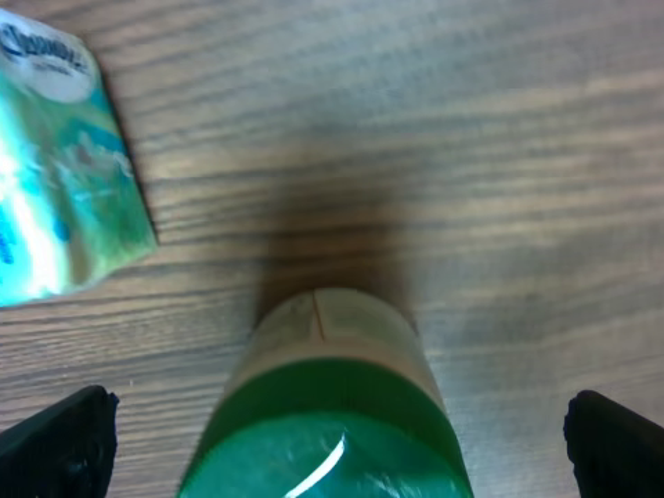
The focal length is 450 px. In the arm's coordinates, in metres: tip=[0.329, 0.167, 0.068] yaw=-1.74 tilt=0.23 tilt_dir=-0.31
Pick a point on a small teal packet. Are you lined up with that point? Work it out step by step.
Small teal packet: at (22, 158)
Going straight down, the gripper lands at: (352, 411)
Error right in the image ≈ -0.081 m
Error up in the image ≈ 0.051 m
Image right, in the arm's axes = (cos(yaw), sin(yaw)) = (cos(-1.74), sin(-1.74)) = (-0.168, -0.986)
Image up, in the arm's axes = (-sin(yaw), cos(yaw)) = (0.986, -0.168)
Move = error right × image right + error up × image up = -0.081 × (-0.168, -0.986) + 0.051 × (0.986, -0.168) = (0.064, 0.071) m
Goal = tip + move = (0.329, 0.167) + (0.064, 0.071) = (0.393, 0.238) m
Distance to move = √(0.064² + 0.071²) = 0.096 m
Lined up (within 0.02 m)? 0.096 ≥ 0.02, so no
